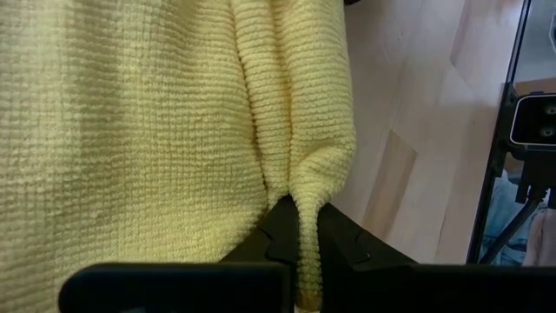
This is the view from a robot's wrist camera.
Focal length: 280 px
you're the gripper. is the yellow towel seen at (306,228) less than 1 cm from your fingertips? No
